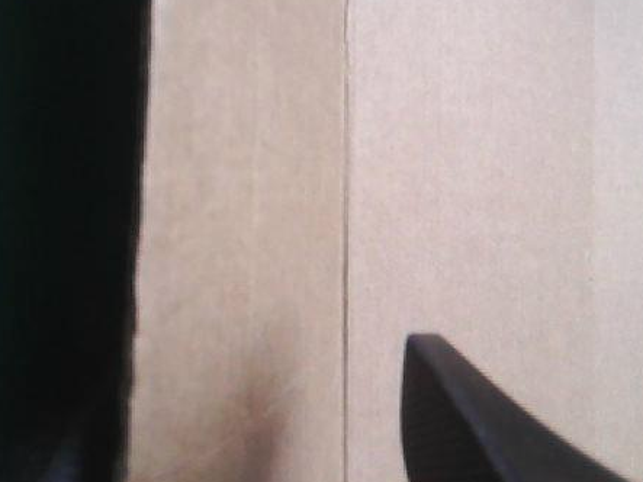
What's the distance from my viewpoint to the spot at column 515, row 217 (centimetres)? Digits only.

22.9

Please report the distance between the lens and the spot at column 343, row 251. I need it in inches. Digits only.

6.4

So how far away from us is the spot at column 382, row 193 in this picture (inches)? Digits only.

6.8

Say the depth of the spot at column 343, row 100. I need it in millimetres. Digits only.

159

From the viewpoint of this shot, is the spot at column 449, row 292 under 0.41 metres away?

yes

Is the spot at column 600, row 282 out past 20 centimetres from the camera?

yes

